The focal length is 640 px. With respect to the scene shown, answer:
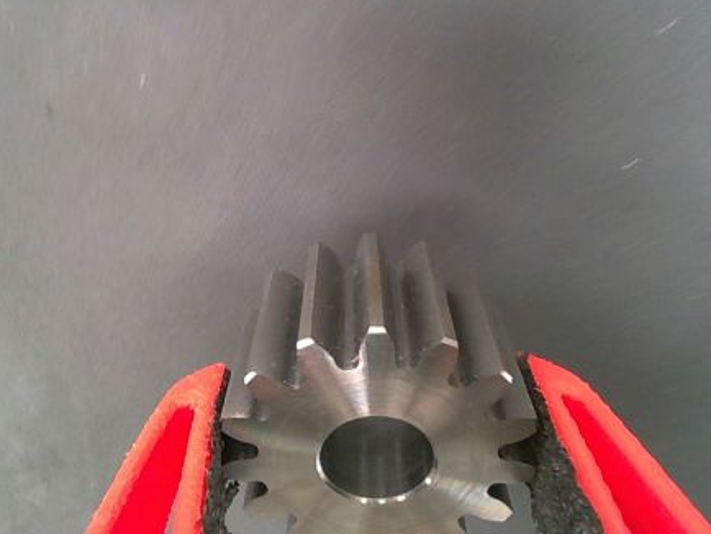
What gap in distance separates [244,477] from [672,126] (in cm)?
9.6

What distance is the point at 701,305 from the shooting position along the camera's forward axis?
134mm

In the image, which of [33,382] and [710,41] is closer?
[710,41]

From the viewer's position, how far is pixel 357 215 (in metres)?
0.13

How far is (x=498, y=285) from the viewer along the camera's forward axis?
0.14 meters

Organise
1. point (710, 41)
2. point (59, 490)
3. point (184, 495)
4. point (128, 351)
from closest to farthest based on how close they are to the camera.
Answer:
point (184, 495) < point (710, 41) < point (128, 351) < point (59, 490)

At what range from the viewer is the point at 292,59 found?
0.12 metres

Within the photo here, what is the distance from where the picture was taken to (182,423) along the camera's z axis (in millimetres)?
81

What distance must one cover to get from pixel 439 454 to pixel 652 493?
25 mm

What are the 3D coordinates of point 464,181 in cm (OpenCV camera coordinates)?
(2.1, -1.7, 12.4)

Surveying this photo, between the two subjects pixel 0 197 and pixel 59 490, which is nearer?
pixel 0 197

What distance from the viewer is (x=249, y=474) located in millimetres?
86

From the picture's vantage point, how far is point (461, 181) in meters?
0.12

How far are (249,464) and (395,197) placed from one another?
0.203 ft

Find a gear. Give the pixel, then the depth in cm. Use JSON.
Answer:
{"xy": [371, 441], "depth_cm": 8.9}

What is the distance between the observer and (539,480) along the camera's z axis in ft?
0.28

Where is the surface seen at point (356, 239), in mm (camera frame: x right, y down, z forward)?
(0, -6, 131)

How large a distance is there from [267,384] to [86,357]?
0.294 ft
